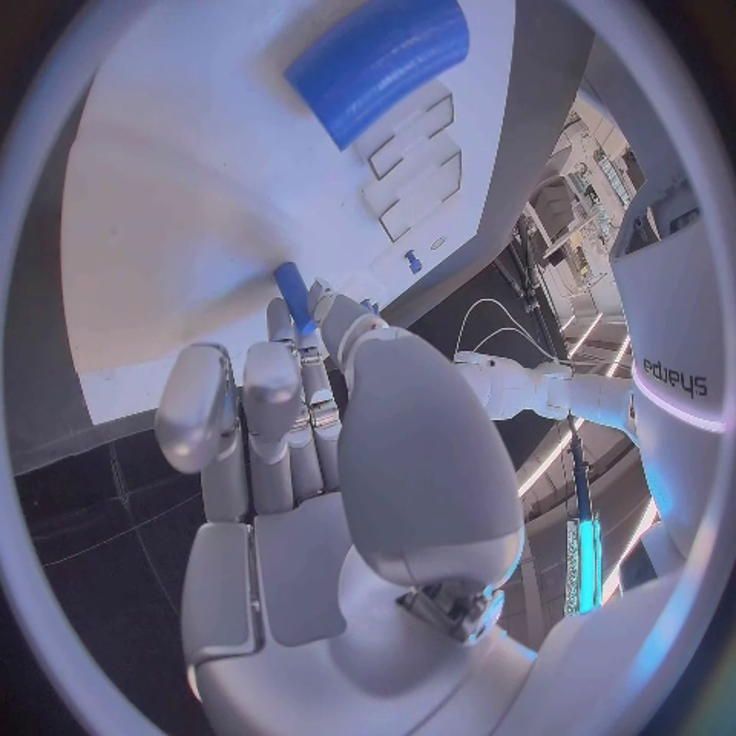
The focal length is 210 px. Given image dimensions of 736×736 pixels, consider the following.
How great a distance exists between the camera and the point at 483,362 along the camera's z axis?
0.355 meters

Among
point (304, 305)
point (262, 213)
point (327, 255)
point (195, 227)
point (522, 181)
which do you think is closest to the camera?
point (195, 227)

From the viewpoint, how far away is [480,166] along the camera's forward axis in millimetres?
143

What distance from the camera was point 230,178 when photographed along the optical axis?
0.067m

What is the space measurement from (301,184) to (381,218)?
0.185 ft

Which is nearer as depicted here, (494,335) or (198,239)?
(198,239)

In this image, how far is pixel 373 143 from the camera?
0.088m

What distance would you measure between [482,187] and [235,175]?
0.802 feet

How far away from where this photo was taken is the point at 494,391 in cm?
34.9

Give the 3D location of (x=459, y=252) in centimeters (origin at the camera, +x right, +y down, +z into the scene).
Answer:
(18.3, -17.0, 33.4)

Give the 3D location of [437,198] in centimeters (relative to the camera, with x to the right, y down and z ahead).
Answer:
(5.9, -10.2, 13.0)

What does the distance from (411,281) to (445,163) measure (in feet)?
0.739

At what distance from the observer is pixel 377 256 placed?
20.1cm

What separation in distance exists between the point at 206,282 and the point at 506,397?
0.477 metres

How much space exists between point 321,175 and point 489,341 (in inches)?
29.45

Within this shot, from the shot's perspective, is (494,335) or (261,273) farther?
(494,335)

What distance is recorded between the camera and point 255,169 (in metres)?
0.071

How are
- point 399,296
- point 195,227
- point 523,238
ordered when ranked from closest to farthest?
point 195,227, point 399,296, point 523,238

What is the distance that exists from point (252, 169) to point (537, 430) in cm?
144.8

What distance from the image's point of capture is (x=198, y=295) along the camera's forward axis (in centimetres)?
10.8

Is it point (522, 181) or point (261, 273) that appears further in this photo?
point (522, 181)

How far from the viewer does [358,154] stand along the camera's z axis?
9.3 cm

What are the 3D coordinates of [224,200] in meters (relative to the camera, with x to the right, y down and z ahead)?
(-0.065, -0.064, 0.074)
